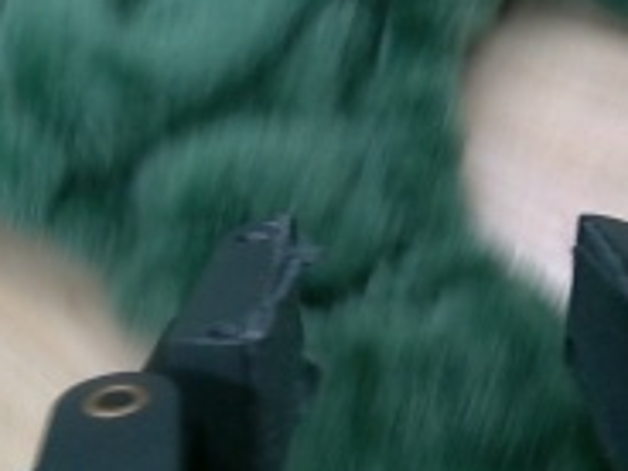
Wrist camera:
Between point (257, 247) and point (151, 336), the one closer to the camera is point (257, 247).
Looking through the camera, point (377, 124) is about 0.13 m away.
Between point (278, 11) and point (244, 237), the one that lies farther from the camera is point (278, 11).
Going straight from point (271, 387) to point (257, 247) covers 0.02 m.
